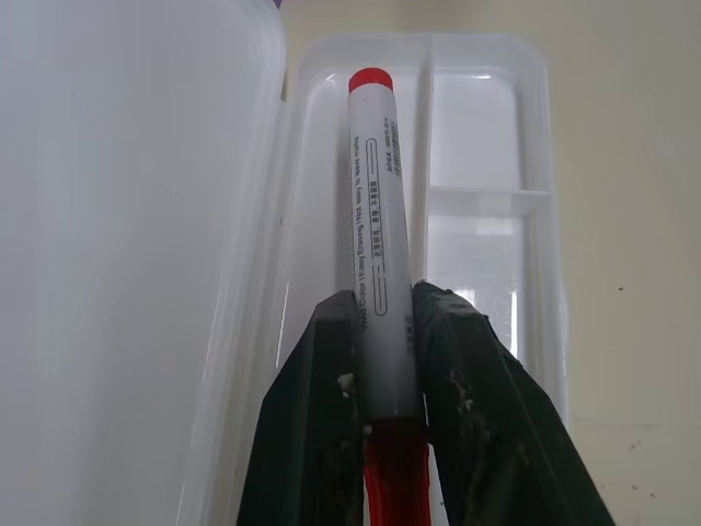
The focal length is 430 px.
Q: Depth estimate for pixel x=388, y=95, please. I need it in cm. Leave out the unit.
A: 12.7
Q: what is distance of pixel x=521, y=262 to the camera
I need it in cm. Leave out the unit.
A: 14.7
Q: Taking depth into account, what's the distance between pixel x=236, y=185 and pixel x=443, y=155 in cm? Leave out the unit.
A: 7.7
Q: Roughly how much farther back than pixel x=355, y=302 is pixel x=443, y=63 in cm? Leave out the unit.
A: 7.3
